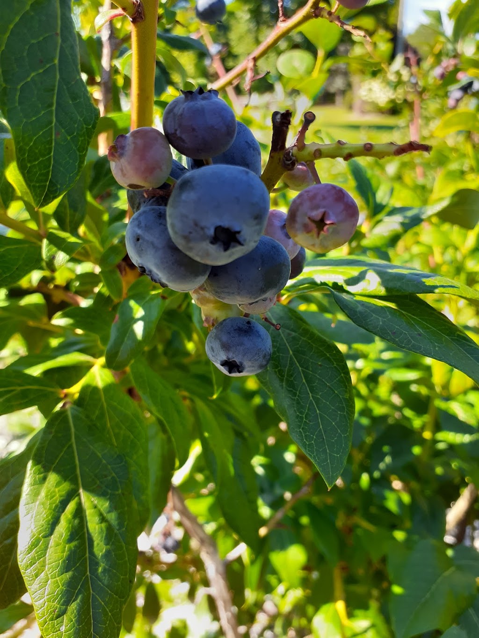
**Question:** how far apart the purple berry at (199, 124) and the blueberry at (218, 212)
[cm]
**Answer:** 2cm

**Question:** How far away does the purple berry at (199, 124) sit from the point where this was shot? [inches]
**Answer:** 5in

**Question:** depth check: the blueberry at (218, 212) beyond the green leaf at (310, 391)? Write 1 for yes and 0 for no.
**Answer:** 0

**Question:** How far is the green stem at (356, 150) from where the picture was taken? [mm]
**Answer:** 116mm

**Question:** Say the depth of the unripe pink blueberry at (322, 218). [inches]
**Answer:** 5in

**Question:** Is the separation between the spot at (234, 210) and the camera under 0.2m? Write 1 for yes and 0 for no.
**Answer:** 1

